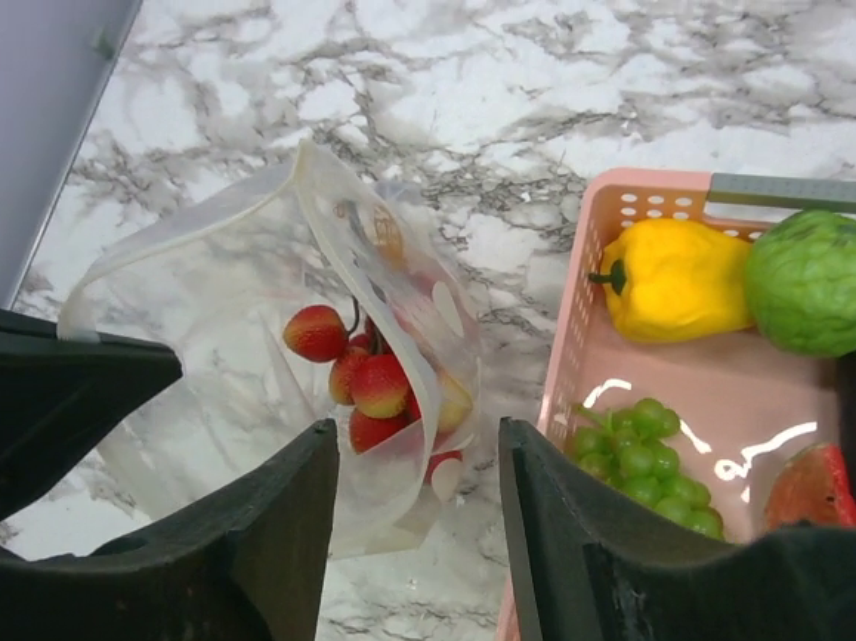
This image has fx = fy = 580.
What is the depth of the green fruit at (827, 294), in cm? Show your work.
Real size: about 7.0 cm
Edge pixels: (827, 213), (827, 356)
Size in the image = 356 - 213 = 143 px
Depth = focal length * real size / size in the image = 580 * 7.0 / 143 = 28.4 cm
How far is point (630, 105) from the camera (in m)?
0.418
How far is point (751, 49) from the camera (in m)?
0.400
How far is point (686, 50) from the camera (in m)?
0.414
